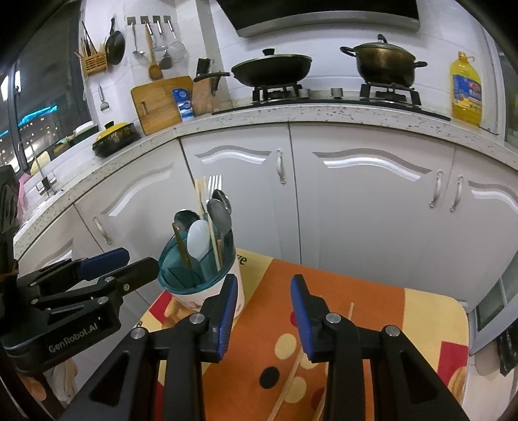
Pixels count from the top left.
<question>Please estimate the real-world length of the white plastic spoon, taking its longest visible dimension. Give it in millimetres.</question>
<answer>58</answer>
<question>Please give distance of the fork at x=214, y=184 from the white plastic spoon at x=197, y=239. Give it in millimetres.</question>
<answer>81</answer>
<question>How far into the scene is the white plastic spoon, counting from the camera? Give it in millimetres.</question>
<answer>272</answer>
